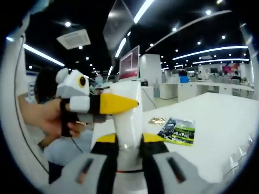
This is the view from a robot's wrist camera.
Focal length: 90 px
1. How far would I have to move to get from point column 135, row 138 to point column 59, row 96 in a straight line?
1: 27 centimeters
2: 12 centimeters
3: 8 centimeters
4: 18 centimeters
4
2. Measure the straight-line distance from point column 170, row 92 to point column 125, row 148.
1: 233 centimeters
2: 375 centimeters
3: 90 centimeters
4: 145 centimeters
2
3. please estimate depth for point column 191, row 48
1: 116 centimeters
2: 310 centimeters
3: 190 centimeters
2
4. how far apart point column 84, row 32 and point column 150, row 87
1: 133 centimeters
2: 242 centimeters
3: 74 centimeters
4: 41 centimeters
2
5. distance camera point column 135, row 138
1: 26 centimeters
2: 19 centimeters
3: 10 centimeters
4: 13 centimeters
3
